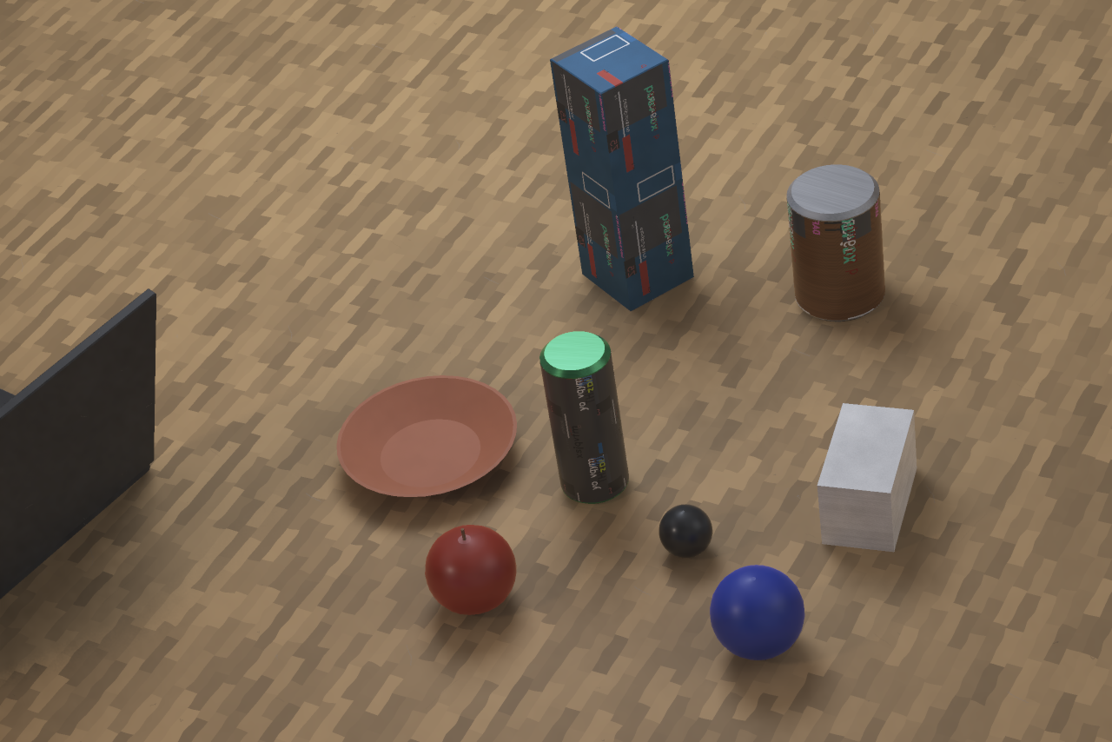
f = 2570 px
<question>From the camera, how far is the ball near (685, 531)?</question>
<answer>6.2 ft.</answer>
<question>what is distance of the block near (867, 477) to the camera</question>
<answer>6.1 ft.</answer>
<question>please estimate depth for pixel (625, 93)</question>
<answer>6.6 ft.</answer>
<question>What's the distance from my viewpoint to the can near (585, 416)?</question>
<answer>6.2 ft.</answer>
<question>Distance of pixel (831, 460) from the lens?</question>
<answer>6.2 ft.</answer>
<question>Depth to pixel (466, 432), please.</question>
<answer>6.7 ft.</answer>
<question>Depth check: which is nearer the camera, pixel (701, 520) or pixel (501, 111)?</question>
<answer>Pixel (701, 520).</answer>
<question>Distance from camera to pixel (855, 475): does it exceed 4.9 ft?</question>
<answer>Yes.</answer>
